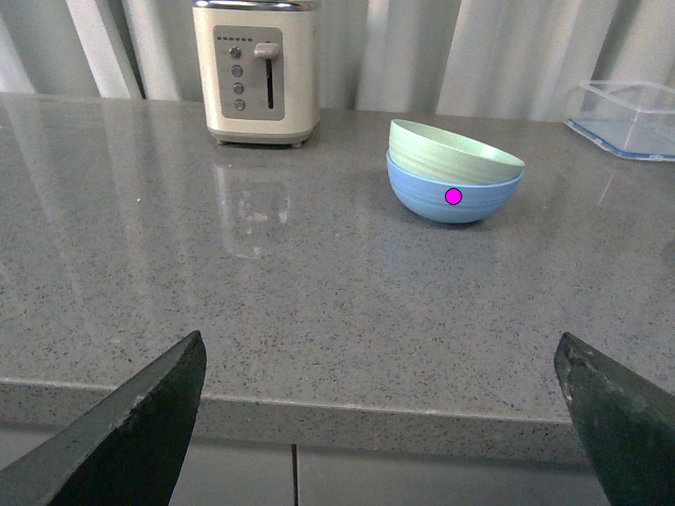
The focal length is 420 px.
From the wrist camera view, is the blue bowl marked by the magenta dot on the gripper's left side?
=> nope
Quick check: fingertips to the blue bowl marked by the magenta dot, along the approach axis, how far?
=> 10.8 inches
